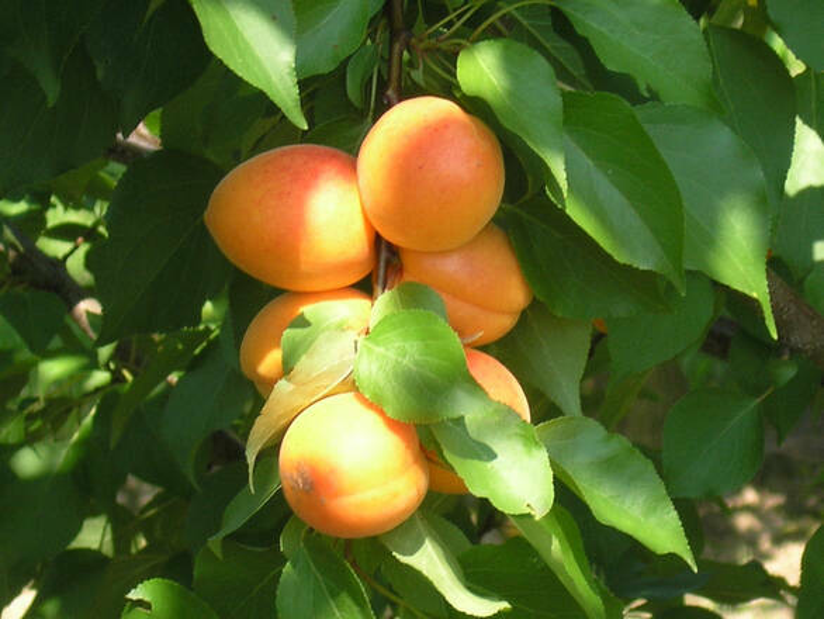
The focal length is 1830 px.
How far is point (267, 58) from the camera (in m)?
0.497
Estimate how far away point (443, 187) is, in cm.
53.0
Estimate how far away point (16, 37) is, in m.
0.578
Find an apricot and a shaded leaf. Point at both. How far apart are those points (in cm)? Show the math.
Apricot: at (294, 218), depth: about 54.4 cm
Shaded leaf: at (622, 186), depth: about 54.7 cm
Difference across the image: about 9.8 cm
Depth difference = 54.7 - 54.4 = 0.3 cm
Total distance = sqrt(difference across the image^2 + depth difference^2) = sqrt(9.8^2 + 0.3^2) = 9.8 cm
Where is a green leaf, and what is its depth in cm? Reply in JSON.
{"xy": [716, 197], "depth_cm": 57.4}
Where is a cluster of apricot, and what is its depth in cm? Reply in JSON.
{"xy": [332, 253], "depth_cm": 54.4}
